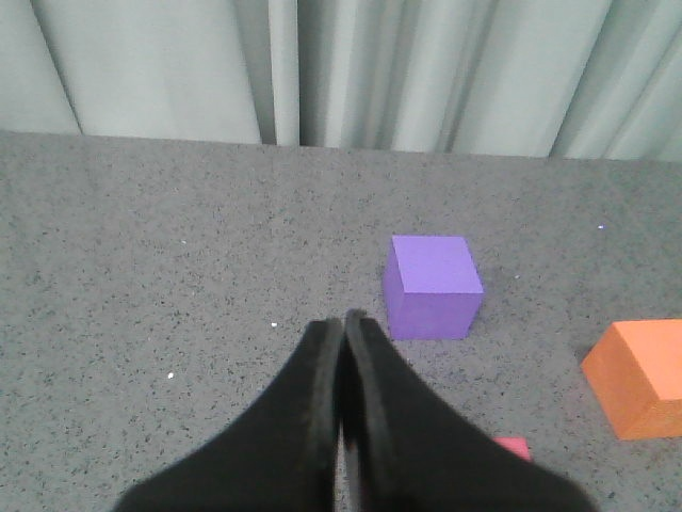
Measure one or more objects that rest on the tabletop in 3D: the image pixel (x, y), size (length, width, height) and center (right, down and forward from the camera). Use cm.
purple cube: [433, 286], [6.4, 6.2, 6.0], [6.9, 2.8, 42.6] cm

